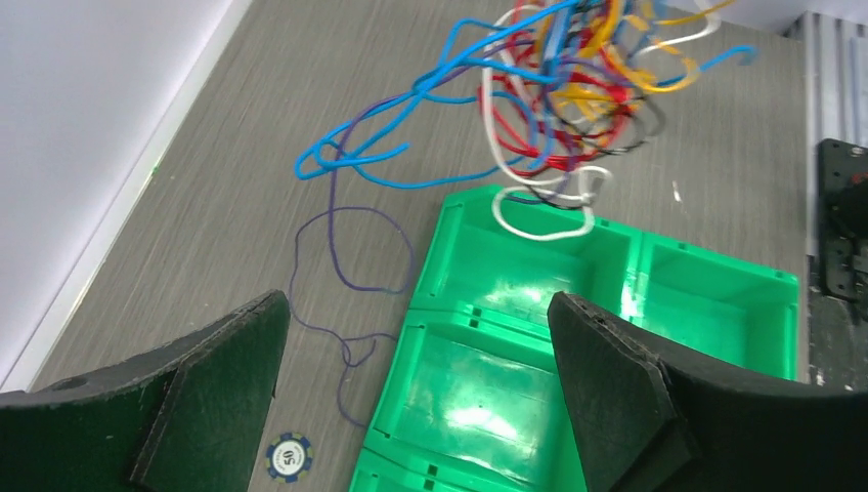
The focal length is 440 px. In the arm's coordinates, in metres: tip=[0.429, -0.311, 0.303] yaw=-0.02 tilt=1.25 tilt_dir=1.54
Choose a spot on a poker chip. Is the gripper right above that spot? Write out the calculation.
Poker chip: at (291, 451)
Where the gripper would land: (419, 379)
Error right in the picture ≈ -0.111 m
Error up in the picture ≈ -0.061 m
Picture right, in the arm's axes = (cos(yaw), sin(yaw)) = (cos(-0.02), sin(-0.02)) = (1.000, -0.020)
Picture up, in the arm's axes = (-sin(yaw), cos(yaw)) = (0.020, 1.000)
Move = error right × picture right + error up × picture up = -0.111 × (1.000, -0.020) + (-0.061) × (0.020, 1.000) = (-0.112, -0.059) m
Goal = tip + move = (0.429, -0.311) + (-0.112, -0.059) = (0.317, -0.370) m
Distance to move = √((-0.112)² + (-0.059)²) = 0.127 m
Lined up (within 0.02 m)? 0.127 ≥ 0.02, so no
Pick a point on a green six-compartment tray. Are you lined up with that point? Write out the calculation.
Green six-compartment tray: at (468, 433)
Where the gripper would land: (419, 379)
Error right in the picture ≈ 0.044 m
Error up in the picture ≈ -0.046 m
Picture right, in the arm's axes = (cos(yaw), sin(yaw)) = (cos(-0.02), sin(-0.02)) = (1.000, -0.020)
Picture up, in the arm's axes = (-sin(yaw), cos(yaw)) = (0.020, 1.000)
Move = error right × picture right + error up × picture up = 0.044 × (1.000, -0.020) + (-0.046) × (0.020, 1.000) = (0.043, -0.047) m
Goal = tip + move = (0.429, -0.311) + (0.043, -0.047) = (0.472, -0.358) m
Distance to move = √(0.043² + (-0.047)²) = 0.064 m
Lined up (within 0.02 m)? 0.064 ≥ 0.02, so no
